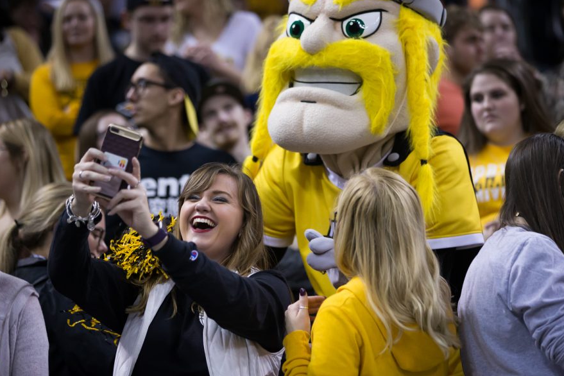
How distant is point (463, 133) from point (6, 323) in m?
4.57

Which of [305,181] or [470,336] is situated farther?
[305,181]

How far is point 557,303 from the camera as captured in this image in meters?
4.97

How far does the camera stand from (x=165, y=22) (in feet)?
37.8

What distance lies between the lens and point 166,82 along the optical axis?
9.75m

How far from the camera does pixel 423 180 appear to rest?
21.2 feet

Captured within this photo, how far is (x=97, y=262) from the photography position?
5.62m

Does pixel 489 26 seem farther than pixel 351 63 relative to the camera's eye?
Yes

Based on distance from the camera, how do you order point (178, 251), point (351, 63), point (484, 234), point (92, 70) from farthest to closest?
1. point (92, 70)
2. point (484, 234)
3. point (351, 63)
4. point (178, 251)

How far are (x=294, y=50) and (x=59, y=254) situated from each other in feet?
5.67

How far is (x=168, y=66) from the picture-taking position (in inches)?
391

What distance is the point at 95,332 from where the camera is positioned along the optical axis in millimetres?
6524

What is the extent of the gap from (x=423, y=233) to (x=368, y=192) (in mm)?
232

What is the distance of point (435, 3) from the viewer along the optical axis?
22.0 ft

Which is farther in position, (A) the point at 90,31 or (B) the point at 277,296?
(A) the point at 90,31

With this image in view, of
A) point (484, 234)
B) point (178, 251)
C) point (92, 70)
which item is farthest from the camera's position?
point (92, 70)

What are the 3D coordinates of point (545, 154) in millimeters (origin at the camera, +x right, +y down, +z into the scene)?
(814, -102, 5476)

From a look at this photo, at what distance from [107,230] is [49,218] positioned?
1039mm

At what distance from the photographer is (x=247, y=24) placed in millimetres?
12688

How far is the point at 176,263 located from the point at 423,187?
1717 mm

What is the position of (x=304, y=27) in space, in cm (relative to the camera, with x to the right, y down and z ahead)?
(8, -60, 668)

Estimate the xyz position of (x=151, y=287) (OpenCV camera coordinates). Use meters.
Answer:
(-0.42, 0.32, 5.71)

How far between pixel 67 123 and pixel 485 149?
3.01 meters
